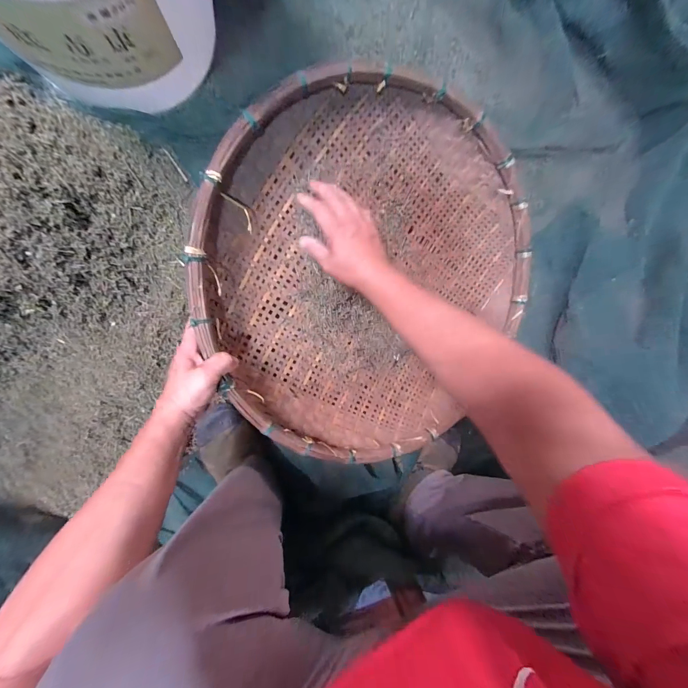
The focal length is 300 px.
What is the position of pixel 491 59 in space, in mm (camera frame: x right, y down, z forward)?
(251, -485, 505)

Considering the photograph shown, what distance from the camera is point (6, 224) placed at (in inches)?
13.29

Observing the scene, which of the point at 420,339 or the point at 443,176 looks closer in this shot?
the point at 420,339

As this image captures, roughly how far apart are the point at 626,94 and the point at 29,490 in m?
1.177

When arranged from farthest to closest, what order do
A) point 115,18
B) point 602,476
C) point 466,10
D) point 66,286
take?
point 466,10
point 66,286
point 115,18
point 602,476

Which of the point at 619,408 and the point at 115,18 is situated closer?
the point at 115,18

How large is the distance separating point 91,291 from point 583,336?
768mm

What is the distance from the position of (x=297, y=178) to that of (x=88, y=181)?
26.4 centimetres

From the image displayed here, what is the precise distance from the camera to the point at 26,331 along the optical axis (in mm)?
398

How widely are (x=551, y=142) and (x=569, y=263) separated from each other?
9.67 inches

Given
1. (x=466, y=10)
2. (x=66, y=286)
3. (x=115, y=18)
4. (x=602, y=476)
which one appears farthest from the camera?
(x=466, y=10)

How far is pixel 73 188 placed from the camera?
0.369m

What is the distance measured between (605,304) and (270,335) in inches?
22.61

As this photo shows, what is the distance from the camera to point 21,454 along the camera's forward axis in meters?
0.448

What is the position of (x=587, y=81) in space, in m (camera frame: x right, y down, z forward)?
(0.430, -0.464, 0.525)

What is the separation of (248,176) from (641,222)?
0.650 metres

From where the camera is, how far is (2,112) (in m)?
0.343

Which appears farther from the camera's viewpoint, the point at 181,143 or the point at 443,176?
the point at 443,176

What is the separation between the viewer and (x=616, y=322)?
511mm

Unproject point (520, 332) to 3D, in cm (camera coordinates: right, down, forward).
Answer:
(39.7, -2.6, 66.5)

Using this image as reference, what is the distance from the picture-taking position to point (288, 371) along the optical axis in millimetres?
482

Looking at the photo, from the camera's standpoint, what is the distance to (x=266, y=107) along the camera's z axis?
33.9 centimetres

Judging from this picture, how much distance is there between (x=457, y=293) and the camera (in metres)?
0.577
